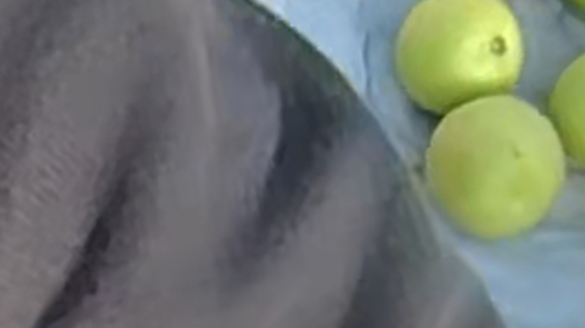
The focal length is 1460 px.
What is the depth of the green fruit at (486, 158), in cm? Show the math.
Opposite edges: (495, 94), (495, 240)
Actual size ~ 4.0 cm
Apparent size = 240 - 94 = 146 px
Depth = focal length * actual size / apparent size = 1460 * 4.0 / 146 = 40.0 cm
